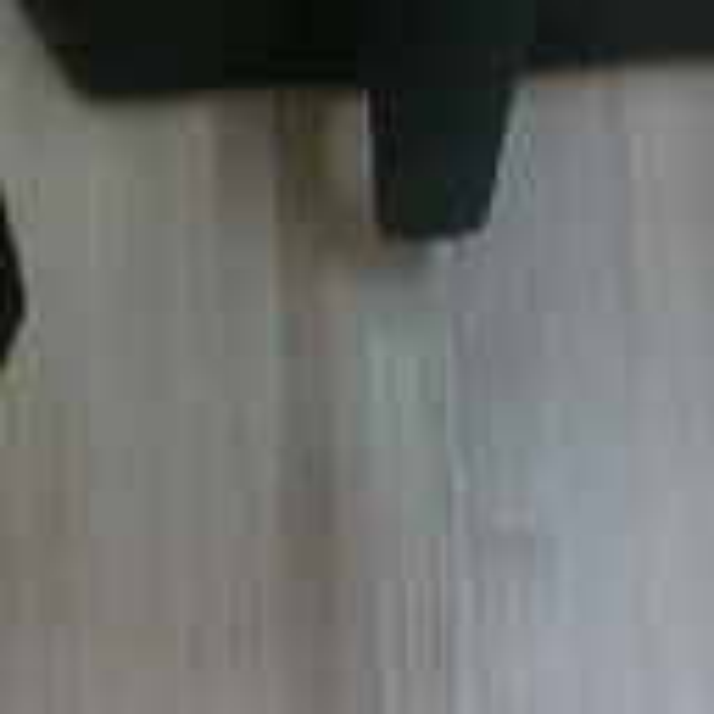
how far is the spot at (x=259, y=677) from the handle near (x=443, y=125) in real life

Just about 15.3 centimetres.

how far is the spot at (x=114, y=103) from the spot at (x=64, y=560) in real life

Just about 13.0 centimetres.

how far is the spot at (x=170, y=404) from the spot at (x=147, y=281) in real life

Just about 3.6 centimetres.

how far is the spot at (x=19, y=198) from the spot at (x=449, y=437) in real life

Just about 17.6 centimetres.

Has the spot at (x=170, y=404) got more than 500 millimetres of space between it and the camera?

No

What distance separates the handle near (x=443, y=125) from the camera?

Around 16.8 centimetres.

